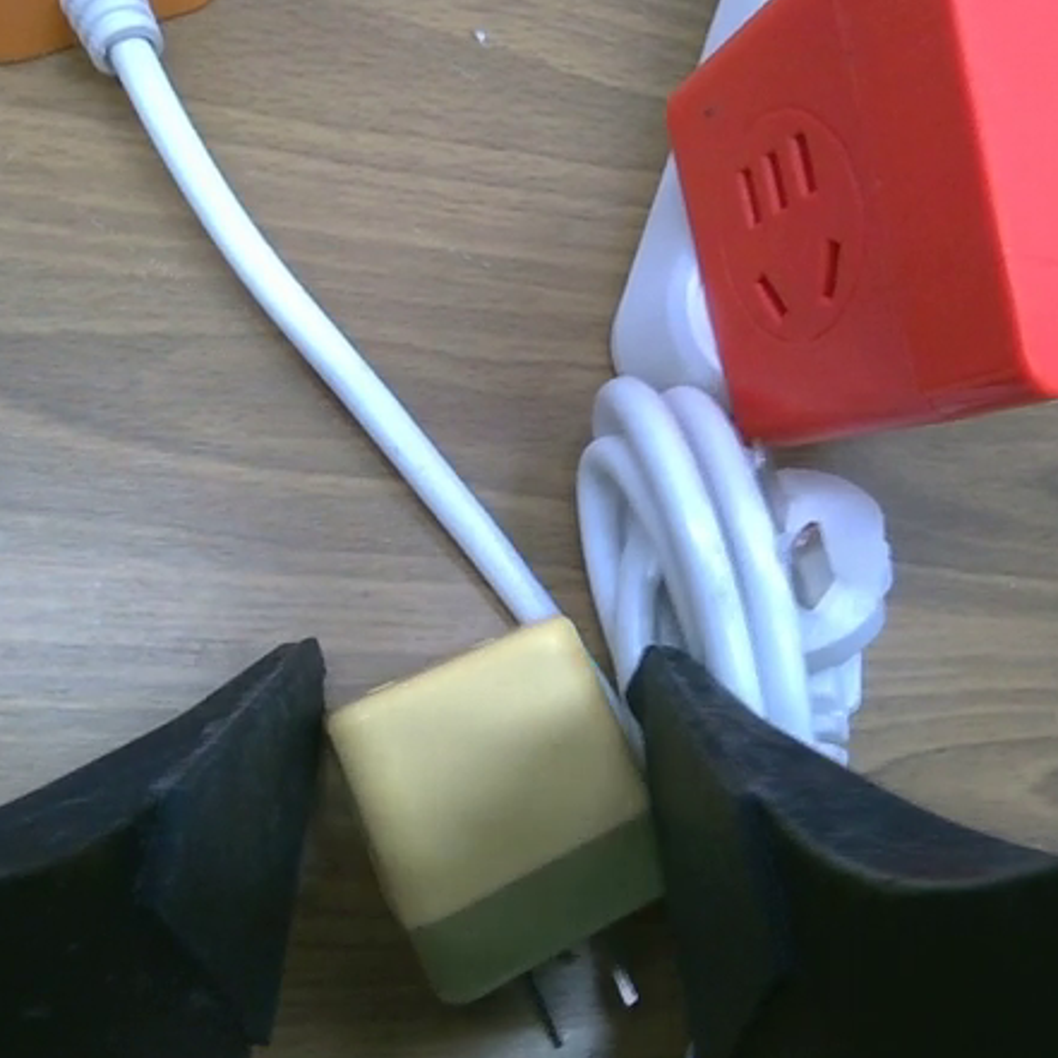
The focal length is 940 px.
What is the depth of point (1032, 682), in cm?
19.4
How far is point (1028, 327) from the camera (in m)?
0.098
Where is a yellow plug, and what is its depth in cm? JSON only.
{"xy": [495, 780], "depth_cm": 12.8}
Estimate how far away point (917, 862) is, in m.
0.065
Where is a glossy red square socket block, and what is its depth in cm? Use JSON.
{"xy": [975, 193], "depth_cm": 9.8}
